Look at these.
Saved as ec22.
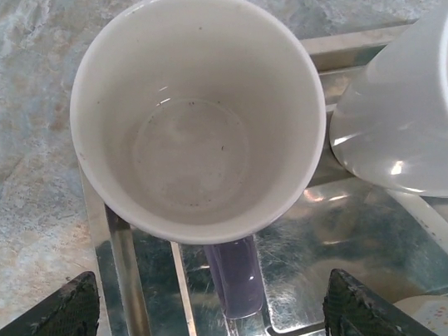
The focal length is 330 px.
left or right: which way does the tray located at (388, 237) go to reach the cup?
left
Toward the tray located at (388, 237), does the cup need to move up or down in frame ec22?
down
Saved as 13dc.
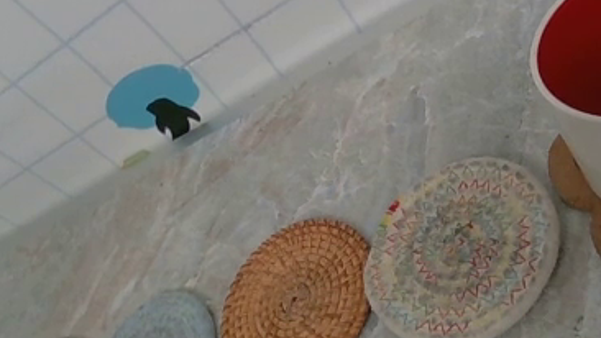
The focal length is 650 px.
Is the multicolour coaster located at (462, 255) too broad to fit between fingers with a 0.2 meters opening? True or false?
false
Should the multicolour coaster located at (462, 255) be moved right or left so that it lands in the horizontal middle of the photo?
left
